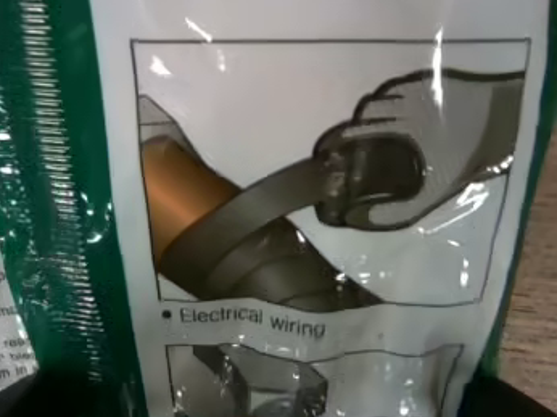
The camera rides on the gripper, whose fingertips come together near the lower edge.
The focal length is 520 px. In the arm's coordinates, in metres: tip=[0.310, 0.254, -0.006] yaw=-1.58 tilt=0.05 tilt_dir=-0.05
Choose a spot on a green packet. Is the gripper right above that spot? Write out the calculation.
Green packet: pixel (261, 89)
Going straight down, the gripper lands at: (261, 399)
Error right in the picture ≈ -0.001 m
Error up in the picture ≈ 0.056 m
Picture right, in the arm's axes = (cos(yaw), sin(yaw)) = (cos(-1.58), sin(-1.58)) = (-0.009, -1.000)
Picture up, in the arm's axes = (-sin(yaw), cos(yaw)) = (1.000, -0.009)
Move = error right × picture right + error up × picture up = -0.001 × (-0.009, -1.000) + 0.056 × (1.000, -0.009) = (0.056, 0.000) m
New position = tip + move = (0.310, 0.254) + (0.056, 0.000) = (0.366, 0.254) m
Length of the move = √(0.056² + 0.000²) = 0.056 m
Lined up (within 0.02 m)? 0.056 ≥ 0.02, so no
